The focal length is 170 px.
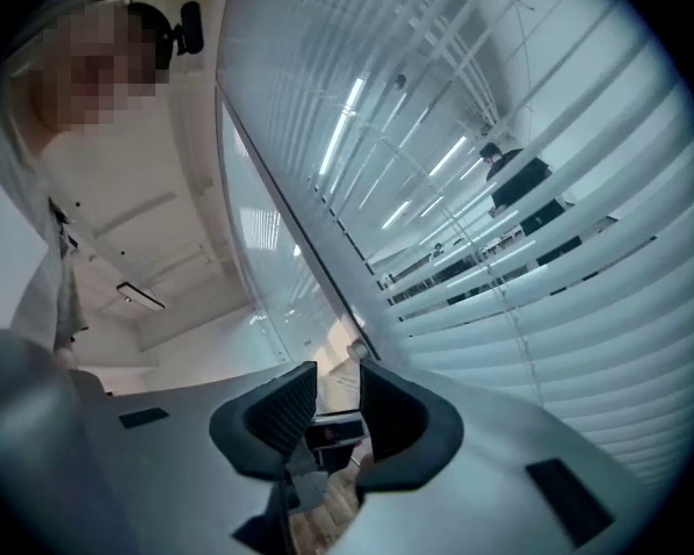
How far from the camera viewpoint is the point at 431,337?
169mm

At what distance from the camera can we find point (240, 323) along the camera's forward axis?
329.2cm

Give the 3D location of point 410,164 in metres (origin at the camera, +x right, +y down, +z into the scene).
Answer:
(0.052, -0.091, 0.123)

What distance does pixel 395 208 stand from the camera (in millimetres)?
151

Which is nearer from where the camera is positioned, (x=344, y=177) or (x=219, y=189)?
(x=344, y=177)

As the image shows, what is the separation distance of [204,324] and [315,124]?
413.8 centimetres

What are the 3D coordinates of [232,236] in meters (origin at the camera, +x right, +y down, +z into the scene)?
(-1.092, -0.397, 1.466)

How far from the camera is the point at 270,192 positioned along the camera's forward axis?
0.950 ft

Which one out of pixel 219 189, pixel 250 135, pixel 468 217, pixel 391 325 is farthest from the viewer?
pixel 219 189

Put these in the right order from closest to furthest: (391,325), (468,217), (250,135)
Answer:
(468,217) → (391,325) → (250,135)

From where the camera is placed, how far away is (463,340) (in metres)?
0.140

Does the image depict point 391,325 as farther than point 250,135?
No

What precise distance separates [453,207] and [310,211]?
0.202 metres

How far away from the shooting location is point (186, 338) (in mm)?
2546

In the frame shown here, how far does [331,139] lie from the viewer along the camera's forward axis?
17.2 cm

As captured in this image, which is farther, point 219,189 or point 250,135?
point 219,189

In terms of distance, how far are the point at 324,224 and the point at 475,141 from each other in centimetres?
19.9

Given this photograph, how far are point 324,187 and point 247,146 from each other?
0.294m

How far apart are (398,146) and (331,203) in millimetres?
113

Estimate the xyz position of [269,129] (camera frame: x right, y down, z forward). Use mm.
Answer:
(-146, -288, 260)

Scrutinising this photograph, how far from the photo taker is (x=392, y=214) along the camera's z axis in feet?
0.510

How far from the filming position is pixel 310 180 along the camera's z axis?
230 millimetres

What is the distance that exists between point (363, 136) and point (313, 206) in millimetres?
128
